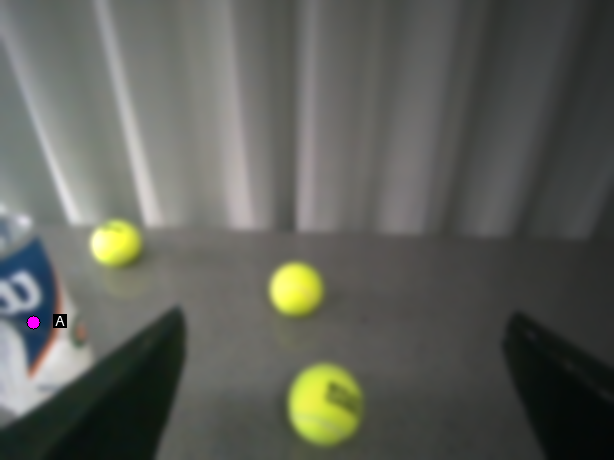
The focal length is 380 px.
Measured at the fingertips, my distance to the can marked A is 25.1 cm.
